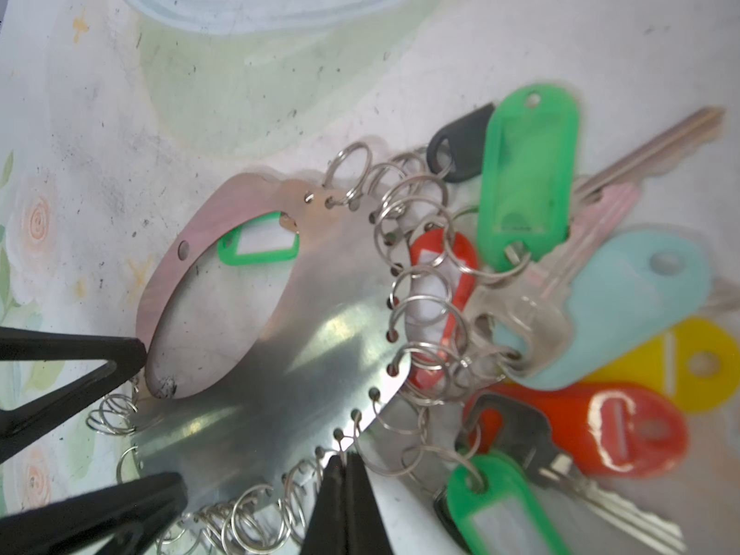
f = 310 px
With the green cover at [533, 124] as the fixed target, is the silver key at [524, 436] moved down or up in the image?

Up

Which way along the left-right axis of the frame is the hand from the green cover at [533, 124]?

Left

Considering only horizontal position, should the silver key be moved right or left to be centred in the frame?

Left

